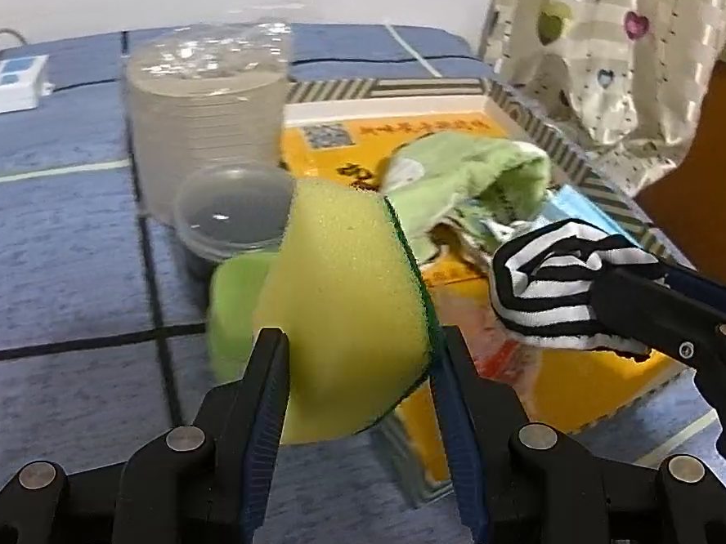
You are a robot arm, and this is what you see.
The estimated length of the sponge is 0.061 metres.
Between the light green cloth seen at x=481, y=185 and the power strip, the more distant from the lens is the power strip.
